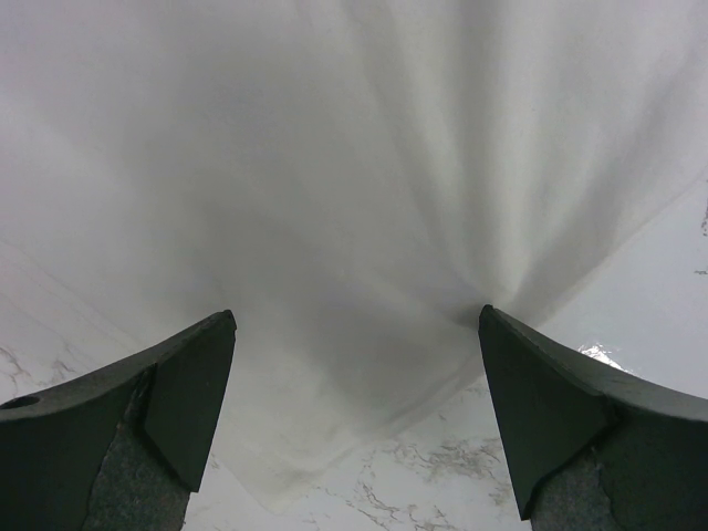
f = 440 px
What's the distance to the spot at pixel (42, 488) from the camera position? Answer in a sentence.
Measured from the camera, the spot at pixel (42, 488) is 6.1 cm away.

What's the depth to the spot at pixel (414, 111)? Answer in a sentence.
From the lens, the spot at pixel (414, 111) is about 12.7 cm away.

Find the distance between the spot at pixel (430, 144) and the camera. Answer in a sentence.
Measured from the camera, the spot at pixel (430, 144) is 13.0 cm away.

